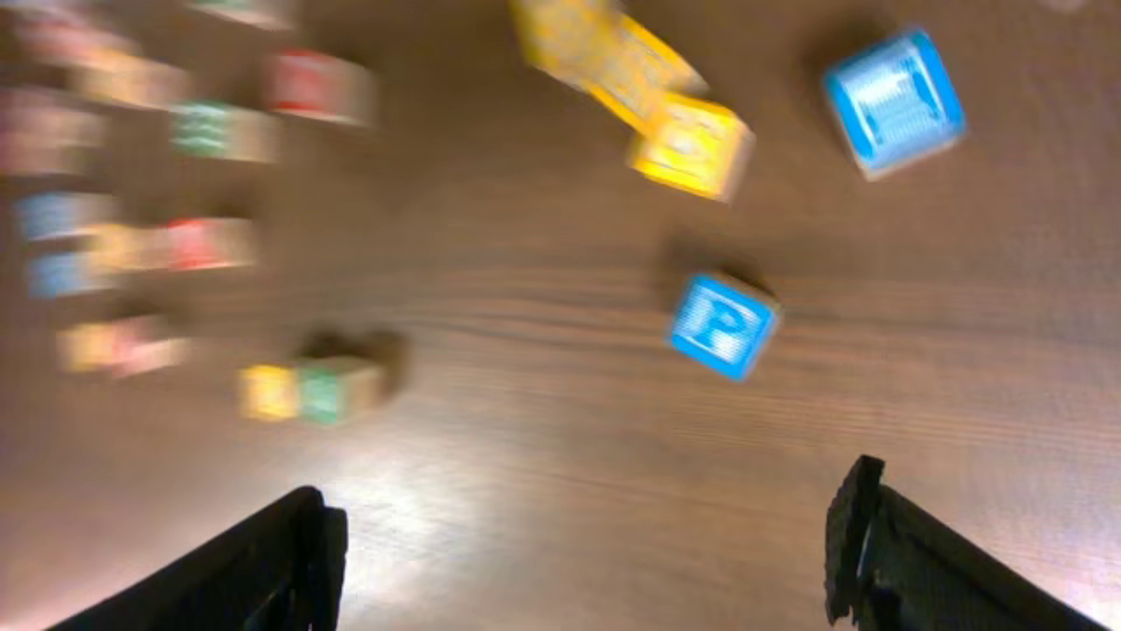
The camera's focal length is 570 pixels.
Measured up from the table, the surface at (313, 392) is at 30 mm.
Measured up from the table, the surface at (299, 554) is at 200 mm.
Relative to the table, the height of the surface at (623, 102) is 30 mm.
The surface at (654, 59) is 31 mm above the table.
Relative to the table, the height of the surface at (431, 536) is 0 mm.
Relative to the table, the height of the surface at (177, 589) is 219 mm.
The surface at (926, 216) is 0 mm above the table.
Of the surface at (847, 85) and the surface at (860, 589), the surface at (847, 85) is lower.
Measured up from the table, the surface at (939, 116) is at 31 mm.
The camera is 252 mm above the table.
